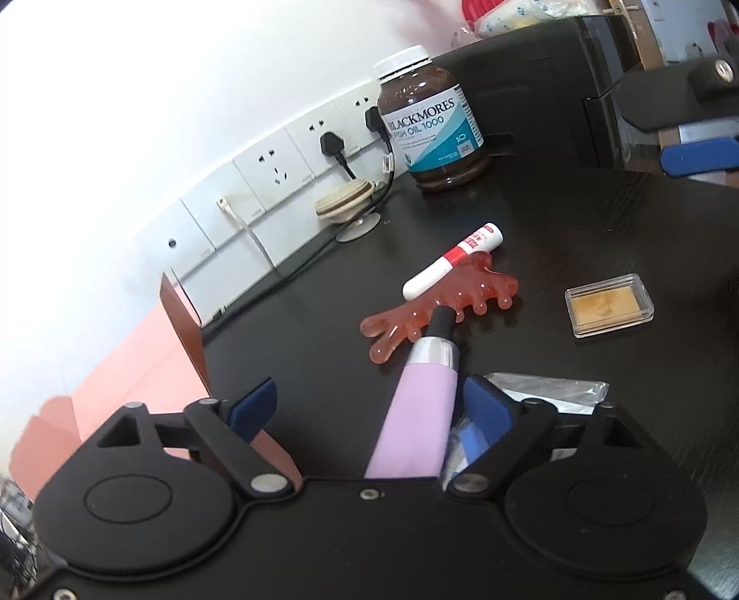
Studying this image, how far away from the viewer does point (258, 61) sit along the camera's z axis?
38.0 cm

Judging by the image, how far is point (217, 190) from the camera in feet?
1.333

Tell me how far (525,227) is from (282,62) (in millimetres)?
406

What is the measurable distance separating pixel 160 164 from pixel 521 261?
430mm

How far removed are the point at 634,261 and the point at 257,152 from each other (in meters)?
0.438

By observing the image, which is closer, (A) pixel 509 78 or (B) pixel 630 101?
(B) pixel 630 101

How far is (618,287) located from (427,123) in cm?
25.8

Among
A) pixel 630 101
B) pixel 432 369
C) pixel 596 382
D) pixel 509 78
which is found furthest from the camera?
pixel 509 78

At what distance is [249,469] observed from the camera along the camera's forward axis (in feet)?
0.207

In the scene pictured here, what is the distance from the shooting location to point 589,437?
0.228 feet

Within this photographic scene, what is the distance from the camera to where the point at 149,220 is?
14.77 inches

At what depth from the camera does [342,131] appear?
1.512 feet

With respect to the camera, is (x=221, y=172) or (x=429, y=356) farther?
(x=221, y=172)

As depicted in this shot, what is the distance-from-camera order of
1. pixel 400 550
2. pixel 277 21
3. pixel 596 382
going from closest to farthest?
pixel 400 550
pixel 596 382
pixel 277 21

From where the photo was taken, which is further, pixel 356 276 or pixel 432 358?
pixel 356 276

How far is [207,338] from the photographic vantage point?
386mm

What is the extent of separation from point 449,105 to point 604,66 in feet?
0.628

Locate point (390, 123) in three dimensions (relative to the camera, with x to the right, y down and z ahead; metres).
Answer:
(0.023, -0.195, 0.344)

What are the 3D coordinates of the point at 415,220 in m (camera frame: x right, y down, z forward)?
(0.047, -0.083, 0.350)

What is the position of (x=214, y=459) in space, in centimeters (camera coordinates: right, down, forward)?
(-3.6, 3.7, 6.8)

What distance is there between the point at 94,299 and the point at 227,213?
227 millimetres

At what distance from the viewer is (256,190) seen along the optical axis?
430mm

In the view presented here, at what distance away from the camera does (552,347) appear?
0.504 feet
